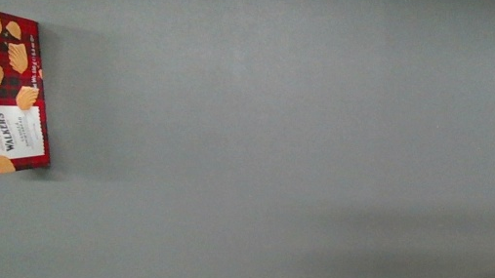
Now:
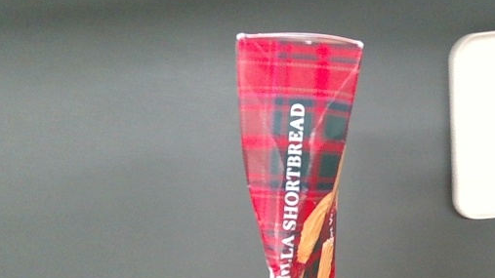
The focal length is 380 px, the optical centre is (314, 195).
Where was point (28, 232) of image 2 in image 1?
[71, 153]
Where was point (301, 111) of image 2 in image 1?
out of view
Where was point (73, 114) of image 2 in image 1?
[141, 30]
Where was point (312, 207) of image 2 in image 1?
moved
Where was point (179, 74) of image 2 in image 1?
[260, 1]
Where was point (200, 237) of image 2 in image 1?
[257, 174]
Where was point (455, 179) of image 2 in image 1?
out of view
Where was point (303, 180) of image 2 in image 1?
out of view
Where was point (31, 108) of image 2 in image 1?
[95, 19]
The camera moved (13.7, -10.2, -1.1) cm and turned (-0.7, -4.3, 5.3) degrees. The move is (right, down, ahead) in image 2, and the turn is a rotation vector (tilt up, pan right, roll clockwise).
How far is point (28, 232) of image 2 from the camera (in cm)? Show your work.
In image 1: (71, 153)
Lens distortion: small
Corrected for the turn = (71, 153) rotated by (0.7, 4.3, -5.3) degrees = (106, 171)
Parallax in x = 106 − 28 = 78 px
Pixels from centre = 106 − 314 = -208 px
Depth = (focal length × move right − pixels from centre × move ahead) / parallax = (380 × 13.7 − (-208) × (-1.1)) / 78 = (5206 − 228.8) / 78 = 4977.2 / 78 = 63.8 cm
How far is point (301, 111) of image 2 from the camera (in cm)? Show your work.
In image 1: out of view, so can't triangulate
Depth ≈ 11.9 cm
